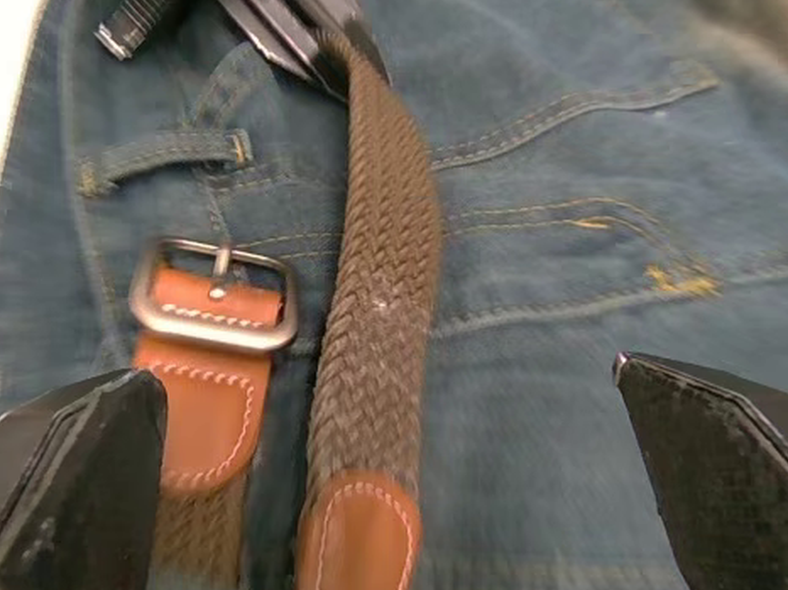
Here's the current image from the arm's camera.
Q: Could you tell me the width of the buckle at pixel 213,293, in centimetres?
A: 3.7 centimetres.
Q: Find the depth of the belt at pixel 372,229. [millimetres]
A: 153 millimetres.
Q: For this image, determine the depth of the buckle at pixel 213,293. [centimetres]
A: 14.8 centimetres.
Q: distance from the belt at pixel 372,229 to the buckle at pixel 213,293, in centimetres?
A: 3.9 centimetres.
